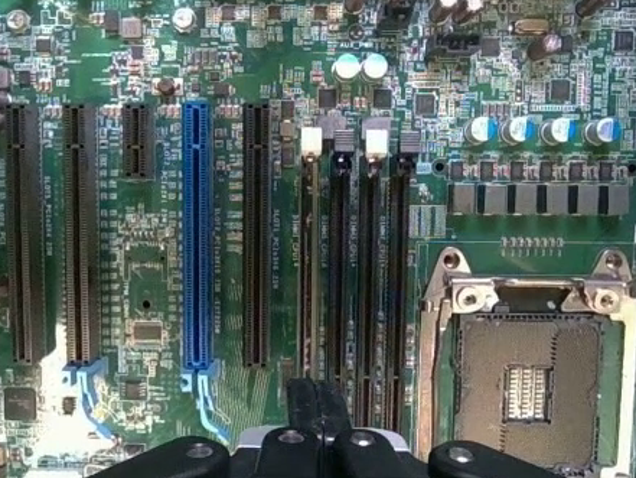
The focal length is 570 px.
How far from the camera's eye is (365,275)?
0.20 m

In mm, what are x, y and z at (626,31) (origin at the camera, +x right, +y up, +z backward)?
(104, 70, -200)

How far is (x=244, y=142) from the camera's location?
191 millimetres

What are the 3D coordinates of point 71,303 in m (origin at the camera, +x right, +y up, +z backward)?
(-0.085, -0.022, -0.189)

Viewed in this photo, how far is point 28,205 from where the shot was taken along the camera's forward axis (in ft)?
0.61

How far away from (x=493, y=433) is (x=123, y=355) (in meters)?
0.13

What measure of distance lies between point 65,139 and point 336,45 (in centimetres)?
9.7

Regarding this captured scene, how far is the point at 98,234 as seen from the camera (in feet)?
0.64

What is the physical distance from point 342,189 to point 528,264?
0.07 metres

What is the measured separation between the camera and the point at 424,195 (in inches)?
7.87

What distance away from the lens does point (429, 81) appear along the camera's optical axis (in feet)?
0.65

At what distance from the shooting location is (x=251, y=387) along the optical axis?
0.20 metres

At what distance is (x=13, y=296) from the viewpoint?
18.5 centimetres

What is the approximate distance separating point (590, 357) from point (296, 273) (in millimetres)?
107
